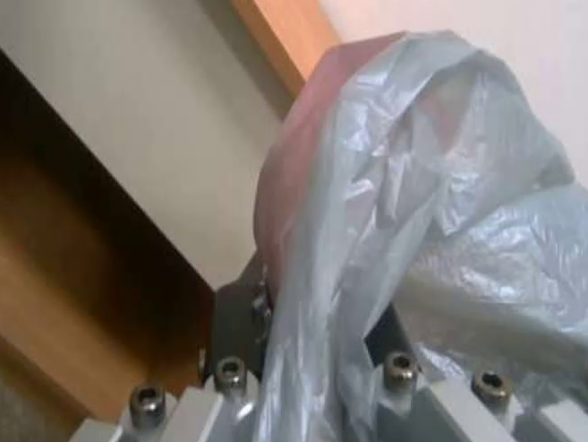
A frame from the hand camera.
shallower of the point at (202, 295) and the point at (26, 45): The point at (26, 45)
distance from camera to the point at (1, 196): 491 millimetres
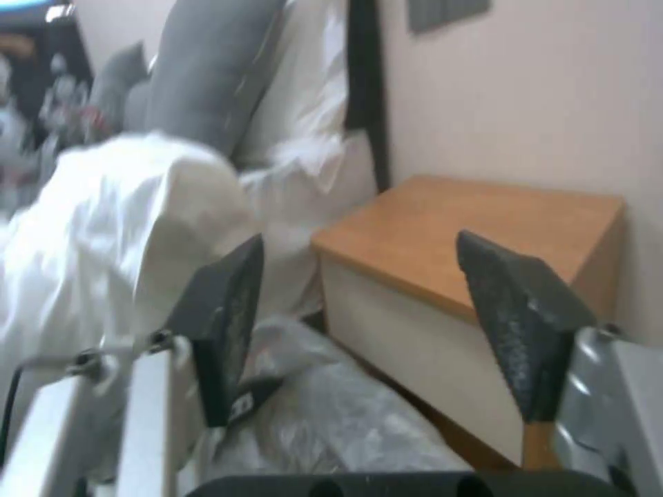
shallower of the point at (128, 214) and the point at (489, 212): The point at (128, 214)
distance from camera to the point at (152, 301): 481 millimetres
